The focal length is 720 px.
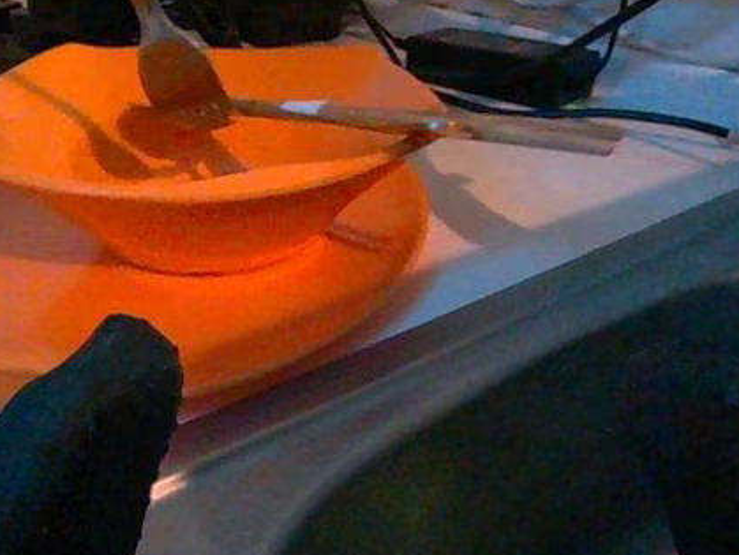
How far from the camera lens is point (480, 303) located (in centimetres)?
26.8

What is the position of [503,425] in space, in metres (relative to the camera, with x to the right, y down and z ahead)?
(0.047, 0.052, 0.244)

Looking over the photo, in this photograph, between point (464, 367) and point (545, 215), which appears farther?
point (545, 215)

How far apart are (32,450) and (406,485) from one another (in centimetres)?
16.4

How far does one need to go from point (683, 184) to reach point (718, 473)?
32.8cm

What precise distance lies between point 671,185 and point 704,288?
0.312 ft

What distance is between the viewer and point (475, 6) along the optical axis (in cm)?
56.2

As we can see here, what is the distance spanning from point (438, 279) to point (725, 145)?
0.791 ft

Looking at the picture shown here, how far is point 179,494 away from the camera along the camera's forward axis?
181 mm

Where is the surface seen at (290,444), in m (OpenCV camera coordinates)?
(-0.023, 0.048, 0.199)

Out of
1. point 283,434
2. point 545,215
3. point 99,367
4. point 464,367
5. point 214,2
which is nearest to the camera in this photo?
point 99,367

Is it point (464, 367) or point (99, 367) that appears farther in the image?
point (464, 367)

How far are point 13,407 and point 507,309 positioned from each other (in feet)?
0.701

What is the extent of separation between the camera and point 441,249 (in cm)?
30.6

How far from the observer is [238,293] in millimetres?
253

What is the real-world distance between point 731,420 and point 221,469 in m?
0.141

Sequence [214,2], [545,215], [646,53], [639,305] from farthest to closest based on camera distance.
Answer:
[214,2] → [646,53] → [545,215] → [639,305]

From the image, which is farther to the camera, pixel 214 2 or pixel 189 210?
pixel 214 2

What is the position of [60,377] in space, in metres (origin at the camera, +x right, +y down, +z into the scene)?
(-0.034, 0.011, 0.077)

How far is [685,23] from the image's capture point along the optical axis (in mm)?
442

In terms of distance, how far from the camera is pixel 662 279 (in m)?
0.293

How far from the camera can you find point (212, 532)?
172 millimetres

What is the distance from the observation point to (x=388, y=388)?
22.3 centimetres
